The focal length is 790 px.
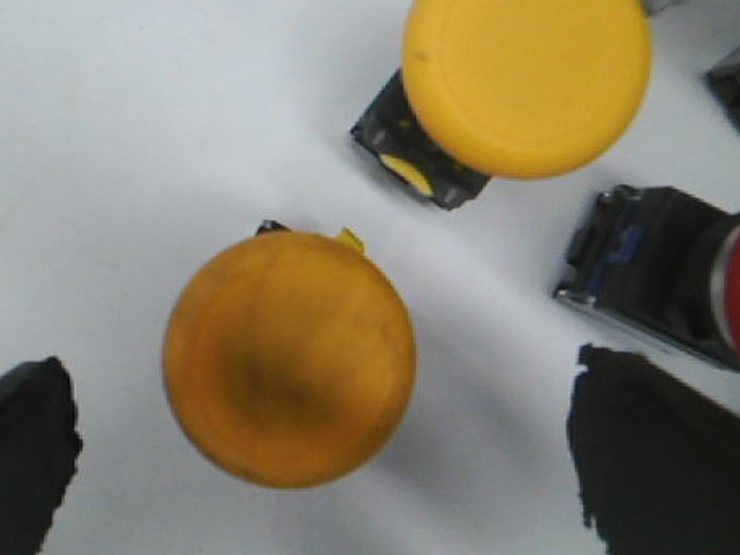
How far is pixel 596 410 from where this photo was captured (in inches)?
4.55

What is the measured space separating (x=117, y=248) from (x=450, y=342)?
3.30 inches

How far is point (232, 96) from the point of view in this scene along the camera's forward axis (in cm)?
18.8

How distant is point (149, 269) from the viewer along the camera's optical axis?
18.7 centimetres

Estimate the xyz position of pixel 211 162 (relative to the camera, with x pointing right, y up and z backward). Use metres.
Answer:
(-0.038, 0.028, -0.188)

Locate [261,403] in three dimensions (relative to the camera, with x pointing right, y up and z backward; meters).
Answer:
(-0.016, -0.018, -0.117)

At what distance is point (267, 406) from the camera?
0.12 meters

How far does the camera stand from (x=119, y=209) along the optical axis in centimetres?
18.6

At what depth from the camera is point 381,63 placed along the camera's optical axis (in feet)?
0.63

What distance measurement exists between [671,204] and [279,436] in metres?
0.10

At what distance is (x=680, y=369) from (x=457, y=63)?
12.1 centimetres

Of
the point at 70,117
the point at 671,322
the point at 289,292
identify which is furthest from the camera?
the point at 70,117

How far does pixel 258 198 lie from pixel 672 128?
105 mm

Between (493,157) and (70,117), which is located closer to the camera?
(493,157)

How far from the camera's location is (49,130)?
0.601 ft

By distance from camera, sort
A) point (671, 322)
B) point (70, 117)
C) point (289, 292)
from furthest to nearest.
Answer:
point (70, 117) → point (671, 322) → point (289, 292)

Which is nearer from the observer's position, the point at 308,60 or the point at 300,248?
the point at 300,248

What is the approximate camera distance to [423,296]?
0.20 metres

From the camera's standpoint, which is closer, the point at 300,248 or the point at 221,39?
the point at 300,248

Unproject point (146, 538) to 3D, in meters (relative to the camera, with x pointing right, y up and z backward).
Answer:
(-0.053, -0.061, -0.190)

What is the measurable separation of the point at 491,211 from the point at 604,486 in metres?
0.10

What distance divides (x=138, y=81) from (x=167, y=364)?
0.09 m

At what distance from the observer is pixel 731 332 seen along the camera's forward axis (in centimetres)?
13.1
